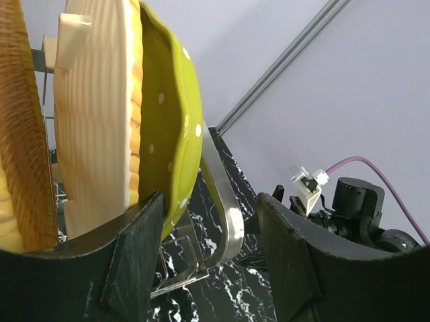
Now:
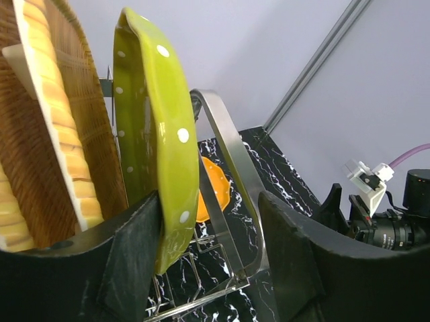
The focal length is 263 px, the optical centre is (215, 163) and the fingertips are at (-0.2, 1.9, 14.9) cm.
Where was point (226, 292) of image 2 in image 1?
[185, 282]
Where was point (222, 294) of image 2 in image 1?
[180, 285]
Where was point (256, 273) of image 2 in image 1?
[216, 265]
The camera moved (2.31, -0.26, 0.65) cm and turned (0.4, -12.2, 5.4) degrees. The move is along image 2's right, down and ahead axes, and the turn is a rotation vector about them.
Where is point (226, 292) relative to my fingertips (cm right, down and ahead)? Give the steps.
In image 1: (185, 282)
Lens distortion: small
Without the rotation = (185, 282) rotated by (-0.4, 12.2, -5.4) degrees = (253, 284)
Shift in x = 253 − 226 = 27 px
Pixels from centre = 253 − 215 = 38 px
Depth = (focal length × move right − pixels from centre × move ahead) / shift = (263 × 2.31 − 38 × 0.65) / 27 = (607.53 − 24.7) / 27 = 582.83 / 27 = 21.6 cm
Right of the camera = (x − centre x) × depth / focal length = (226 − 215) × 21.6 / 263 = 0.9 cm
Down from the camera = (y − centre y) × depth / focal length = (292 − 163) × 21.6 / 263 = 10.6 cm
From the fingertips = (right, down, depth) − fingertips = (0.9, 10.6, 21.6) − (-0.2, 1.9, 14.9) = (1.1, 8.7, 6.7) cm
Between the fingers? no
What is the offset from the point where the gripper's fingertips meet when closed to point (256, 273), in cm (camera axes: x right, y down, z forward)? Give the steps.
In image 1: (216, 265)
Lens distortion: small
Without the rotation = (216, 265) rotated by (-0.4, 12.2, -5.4) degrees = (283, 267)
Shift in x = 283 − 256 = 27 px
Pixels from centre = 283 − 215 = 68 px
Depth = (focal length × move right − pixels from centre × move ahead) / shift = (263 × 2.31 − 68 × 0.65) / 27 = (607.53 − 44.2) / 27 = 563.33 / 27 = 20.9 cm
Right of the camera = (x − centre x) × depth / focal length = (256 − 215) × 20.9 / 263 = 3.3 cm
Down from the camera = (y − centre y) × depth / focal length = (273 − 163) × 20.9 / 263 = 8.7 cm
From the fingertips = (right, down, depth) − fingertips = (3.3, 8.7, 20.9) − (-0.2, 1.9, 14.9) = (3.5, 6.8, 6.0) cm
Between the fingers? no
